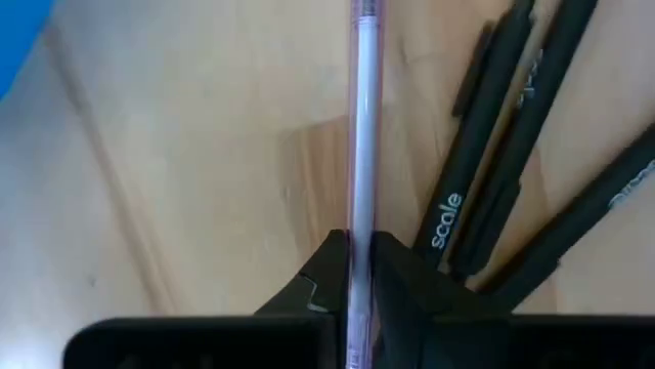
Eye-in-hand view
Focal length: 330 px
Q: Give me the depth of point (284, 66).
A: 11.1 centimeters
Q: How far into the scene is point (286, 298), counting from the camera?
A: 6.3 centimeters
Q: So how far away from us is point (84, 117) in this picture?
A: 11.3 centimeters
Q: How much is the distance from point (374, 142) to point (284, 66)?
A: 4.1 centimeters
Q: how far point (286, 298) from point (190, 154)
A: 7.3 centimeters
